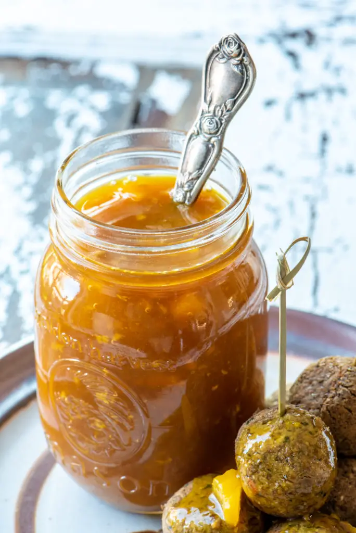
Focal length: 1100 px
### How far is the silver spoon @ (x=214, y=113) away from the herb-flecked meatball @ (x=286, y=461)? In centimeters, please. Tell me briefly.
12.1 centimetres

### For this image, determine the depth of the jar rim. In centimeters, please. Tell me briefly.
Maybe 37.0 centimetres.

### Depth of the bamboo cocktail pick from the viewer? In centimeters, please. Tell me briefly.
36.3 centimetres or so.

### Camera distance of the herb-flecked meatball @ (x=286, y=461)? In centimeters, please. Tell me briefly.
Approximately 36.6 centimetres.

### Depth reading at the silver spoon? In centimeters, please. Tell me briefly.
It's roughly 38.3 centimetres from the lens.

